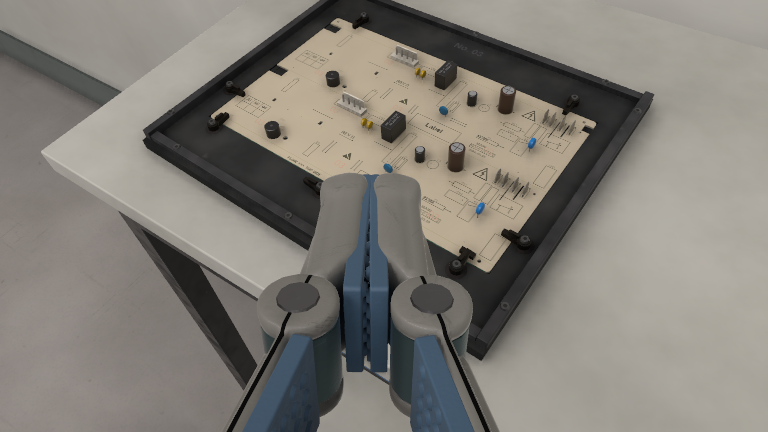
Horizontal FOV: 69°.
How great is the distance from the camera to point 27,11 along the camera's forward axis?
157.0cm

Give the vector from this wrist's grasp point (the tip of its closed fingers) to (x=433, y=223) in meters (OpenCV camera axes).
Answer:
(0.039, -0.001, 0.258)

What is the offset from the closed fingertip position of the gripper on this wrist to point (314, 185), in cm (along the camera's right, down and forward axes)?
(-4.9, -3.0, 27.9)

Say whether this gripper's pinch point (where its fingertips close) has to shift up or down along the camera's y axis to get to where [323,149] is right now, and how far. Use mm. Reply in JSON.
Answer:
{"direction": "up", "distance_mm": 60}

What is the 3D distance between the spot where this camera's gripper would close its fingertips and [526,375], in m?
0.235

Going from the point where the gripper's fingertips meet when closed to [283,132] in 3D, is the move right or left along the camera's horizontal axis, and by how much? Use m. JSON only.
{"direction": "left", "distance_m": 0.079}

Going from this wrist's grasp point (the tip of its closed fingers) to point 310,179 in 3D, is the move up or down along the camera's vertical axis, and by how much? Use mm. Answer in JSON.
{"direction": "up", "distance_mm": 34}

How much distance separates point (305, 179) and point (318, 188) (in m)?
0.016

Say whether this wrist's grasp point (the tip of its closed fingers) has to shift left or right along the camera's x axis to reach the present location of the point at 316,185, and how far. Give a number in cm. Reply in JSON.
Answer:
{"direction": "left", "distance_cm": 4.7}

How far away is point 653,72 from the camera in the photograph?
1.626 ft

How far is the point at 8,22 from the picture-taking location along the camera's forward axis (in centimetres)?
171.7

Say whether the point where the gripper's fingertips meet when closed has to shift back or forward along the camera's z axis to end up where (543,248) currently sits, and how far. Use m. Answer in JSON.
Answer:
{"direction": "forward", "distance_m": 0.231}

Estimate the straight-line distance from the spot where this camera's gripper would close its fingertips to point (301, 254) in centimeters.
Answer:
26.6

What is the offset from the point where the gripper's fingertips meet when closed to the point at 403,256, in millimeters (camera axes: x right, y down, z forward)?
(7, 1, -24)

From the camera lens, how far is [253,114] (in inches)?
18.62

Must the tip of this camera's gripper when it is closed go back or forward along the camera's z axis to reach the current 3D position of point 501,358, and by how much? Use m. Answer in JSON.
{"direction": "forward", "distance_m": 0.205}

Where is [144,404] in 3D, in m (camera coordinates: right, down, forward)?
(-0.496, 0.391, 1.152)

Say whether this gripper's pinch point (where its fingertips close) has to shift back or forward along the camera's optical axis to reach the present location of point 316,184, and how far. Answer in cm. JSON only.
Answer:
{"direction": "forward", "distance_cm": 27.7}
